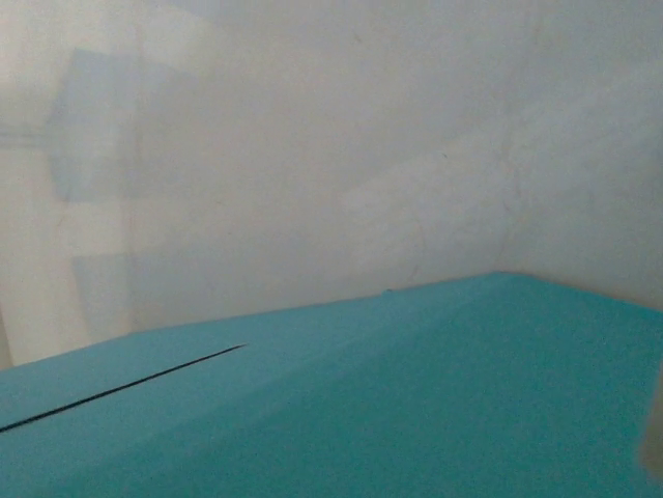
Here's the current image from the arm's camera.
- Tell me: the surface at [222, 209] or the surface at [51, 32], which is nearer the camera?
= surface at [222, 209]
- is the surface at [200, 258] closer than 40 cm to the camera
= Yes
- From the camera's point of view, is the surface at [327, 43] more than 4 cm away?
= Yes
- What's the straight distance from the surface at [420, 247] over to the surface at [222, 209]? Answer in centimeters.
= 8.5
